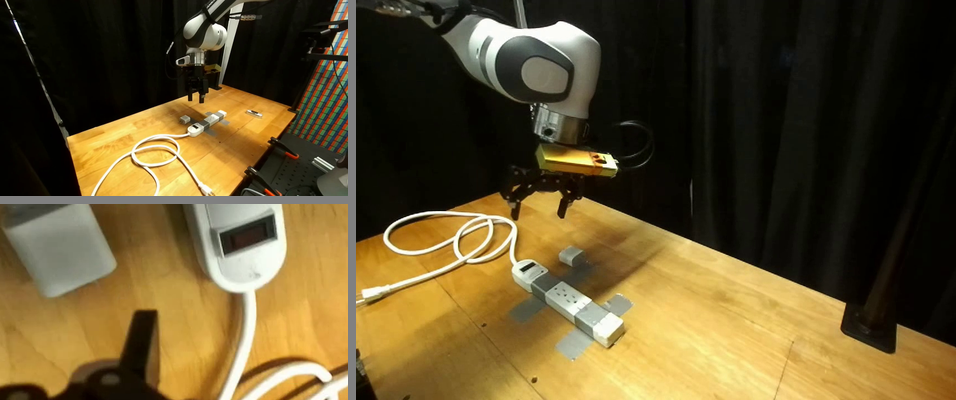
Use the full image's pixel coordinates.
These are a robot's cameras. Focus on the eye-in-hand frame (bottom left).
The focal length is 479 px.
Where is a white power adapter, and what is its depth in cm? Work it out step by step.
Location: (66, 249)
Endpoints: (21, 262), (99, 227)
Size in pixels = √((99 - 21)² + (262 - 227)²) = 85 px
True size ≈ 4.1 cm
Distance from the camera = focal length × true size / size in pixels = 479 × 4.1 / 85 = 23.1 cm
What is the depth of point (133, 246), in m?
0.275
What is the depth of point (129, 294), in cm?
28.9
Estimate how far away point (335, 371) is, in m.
0.391
